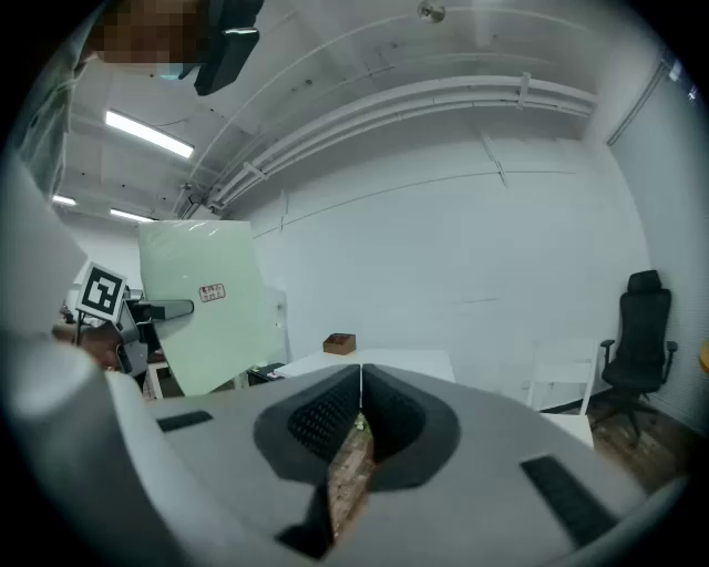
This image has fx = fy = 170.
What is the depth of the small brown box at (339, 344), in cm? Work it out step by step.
Real size ~ 23.7 cm
Edge pixels: (322, 344), (355, 344)
Apparent size = 355 - 322 = 33 px
Depth = focal length * real size / apparent size = 170 * 23.7 / 33 = 122.1 cm
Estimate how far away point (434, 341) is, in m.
1.21
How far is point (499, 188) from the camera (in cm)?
106.6
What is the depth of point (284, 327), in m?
1.89
